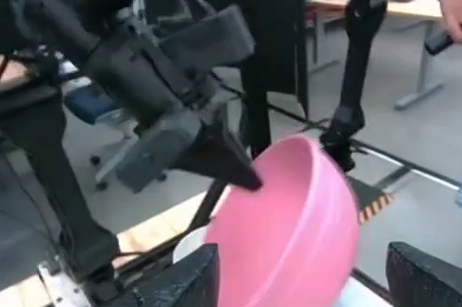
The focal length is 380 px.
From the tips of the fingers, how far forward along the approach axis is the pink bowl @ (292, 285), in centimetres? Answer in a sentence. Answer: In the pointing direction, the distance still to close between the jaws and the pink bowl @ (292, 285) is 8.8 cm.
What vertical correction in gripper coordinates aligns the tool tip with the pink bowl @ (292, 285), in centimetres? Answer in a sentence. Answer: The up/down move of the end effector in its own frame that lines it up with the pink bowl @ (292, 285) is 6.5 cm down.
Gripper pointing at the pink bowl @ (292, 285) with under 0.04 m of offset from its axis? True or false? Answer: False.
